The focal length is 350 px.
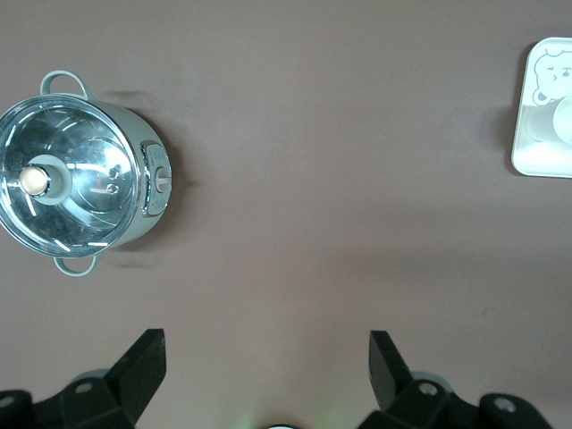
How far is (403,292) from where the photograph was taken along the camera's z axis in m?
0.65

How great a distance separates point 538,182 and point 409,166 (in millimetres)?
225

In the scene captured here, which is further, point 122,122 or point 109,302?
point 109,302

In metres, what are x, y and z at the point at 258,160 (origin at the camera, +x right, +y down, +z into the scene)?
(-0.054, -0.104, 0.624)

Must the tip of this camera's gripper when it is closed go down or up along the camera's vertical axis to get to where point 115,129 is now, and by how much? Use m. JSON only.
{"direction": "up", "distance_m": 0.191}

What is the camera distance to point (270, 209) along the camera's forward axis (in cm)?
63.7

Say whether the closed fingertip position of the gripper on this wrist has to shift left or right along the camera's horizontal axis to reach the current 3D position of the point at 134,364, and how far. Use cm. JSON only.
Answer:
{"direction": "left", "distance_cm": 4.5}

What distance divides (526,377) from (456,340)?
0.509 feet

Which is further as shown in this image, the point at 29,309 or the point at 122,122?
the point at 29,309

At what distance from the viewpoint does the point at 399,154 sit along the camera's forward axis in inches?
23.90

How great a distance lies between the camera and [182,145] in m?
0.63

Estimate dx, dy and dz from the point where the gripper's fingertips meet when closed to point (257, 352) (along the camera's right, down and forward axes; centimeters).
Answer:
(-5.1, 20.3, 51.9)

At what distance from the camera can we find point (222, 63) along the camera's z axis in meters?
0.60

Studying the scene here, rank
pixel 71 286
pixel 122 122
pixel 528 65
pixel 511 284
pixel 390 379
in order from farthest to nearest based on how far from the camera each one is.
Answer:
pixel 71 286, pixel 511 284, pixel 528 65, pixel 122 122, pixel 390 379

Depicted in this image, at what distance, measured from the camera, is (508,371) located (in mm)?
657

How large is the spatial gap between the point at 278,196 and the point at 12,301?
0.58m

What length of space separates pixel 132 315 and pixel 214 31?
554 mm

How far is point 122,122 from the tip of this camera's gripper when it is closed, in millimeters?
473

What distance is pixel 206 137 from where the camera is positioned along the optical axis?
62.3cm

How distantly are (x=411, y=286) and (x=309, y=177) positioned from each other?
0.28m

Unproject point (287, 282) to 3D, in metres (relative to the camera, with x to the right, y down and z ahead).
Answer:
(-0.003, 0.122, 0.657)

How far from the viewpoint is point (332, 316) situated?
2.171ft

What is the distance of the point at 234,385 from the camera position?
69.8 centimetres

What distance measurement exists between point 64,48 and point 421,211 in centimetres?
70.1

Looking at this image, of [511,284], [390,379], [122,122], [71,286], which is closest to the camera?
[390,379]

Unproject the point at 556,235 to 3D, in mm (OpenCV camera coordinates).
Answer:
(477, 31, 612)

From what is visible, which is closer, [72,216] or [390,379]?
[390,379]
